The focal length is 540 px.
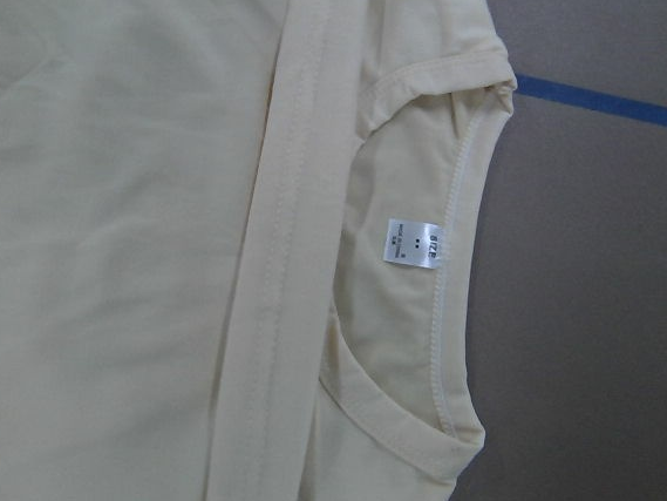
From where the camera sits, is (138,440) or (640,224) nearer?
(138,440)

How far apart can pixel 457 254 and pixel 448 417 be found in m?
0.072

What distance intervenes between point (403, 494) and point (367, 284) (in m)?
0.090

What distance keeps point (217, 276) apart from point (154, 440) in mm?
73

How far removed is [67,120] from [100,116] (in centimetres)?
1.4

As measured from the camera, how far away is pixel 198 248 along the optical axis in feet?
0.783

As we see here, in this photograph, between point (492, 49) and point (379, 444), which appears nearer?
point (379, 444)

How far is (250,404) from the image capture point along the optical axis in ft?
0.748

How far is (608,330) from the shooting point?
25.0cm

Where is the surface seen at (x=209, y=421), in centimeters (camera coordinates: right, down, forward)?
(-5.2, 7.2, 23.0)

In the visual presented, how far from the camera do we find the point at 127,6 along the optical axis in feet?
0.811

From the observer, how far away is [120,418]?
0.743ft

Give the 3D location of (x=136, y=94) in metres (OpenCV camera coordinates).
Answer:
(-0.089, -0.070, 0.245)

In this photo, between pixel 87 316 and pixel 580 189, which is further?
pixel 580 189

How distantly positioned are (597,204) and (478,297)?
75mm

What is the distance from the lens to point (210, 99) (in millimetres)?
248

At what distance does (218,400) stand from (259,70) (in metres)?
0.149

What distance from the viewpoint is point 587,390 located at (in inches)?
9.66

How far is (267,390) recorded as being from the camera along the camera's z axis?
0.752ft

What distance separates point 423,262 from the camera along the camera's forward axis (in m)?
0.246

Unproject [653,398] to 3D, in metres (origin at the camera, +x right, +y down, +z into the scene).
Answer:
(0.147, 0.068, 0.247)
